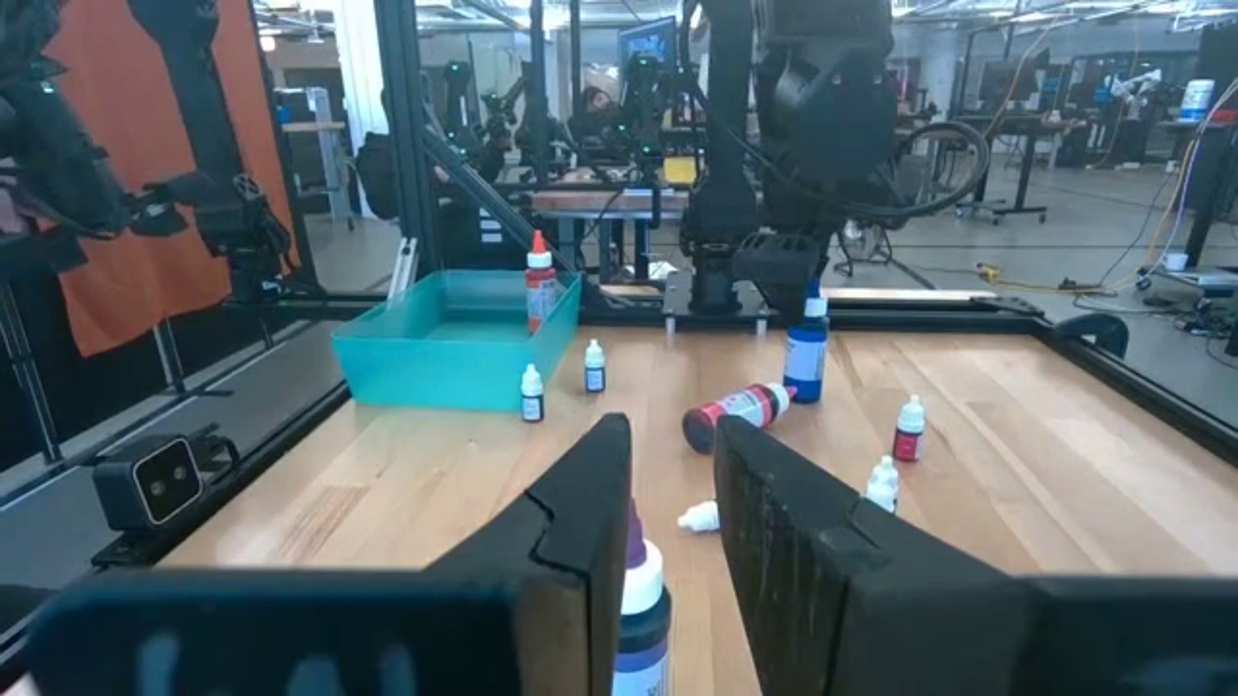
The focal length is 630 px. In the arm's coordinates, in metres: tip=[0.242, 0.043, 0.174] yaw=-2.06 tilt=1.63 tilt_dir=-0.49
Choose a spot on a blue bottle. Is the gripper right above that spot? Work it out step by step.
Blue bottle: pixel (809, 331)
Where the gripper would land: below the image
Error right in the image ≈ 0.149 m
Error up in the image ≈ 0.411 m
Image right, in the arm's axes = (cos(yaw), sin(yaw)) = (cos(-2.06), sin(-2.06)) = (-0.470, -0.883)
Image up, in the arm's axes = (-sin(yaw), cos(yaw)) = (0.883, -0.470)
Move = error right × image right + error up × image up = 0.149 × (-0.470, -0.883) + 0.411 × (0.883, -0.470) = (0.293, -0.325) m
Goal = tip + move = (0.242, 0.043) + (0.293, -0.325) = (0.535, -0.282) m
Distance to move = √(0.293² + (-0.325)²) = 0.438 m
Lined up (within 0.02 m)? 0.438 ≥ 0.02, so no
